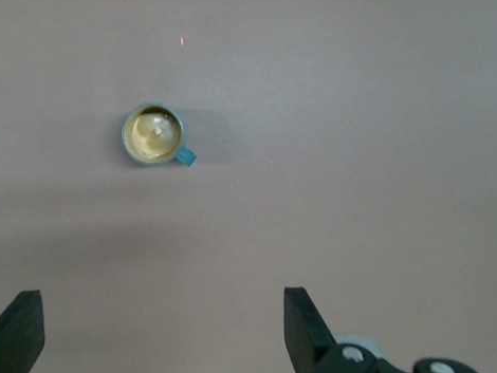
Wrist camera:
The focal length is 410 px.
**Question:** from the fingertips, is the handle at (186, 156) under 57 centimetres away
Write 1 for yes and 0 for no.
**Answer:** 1

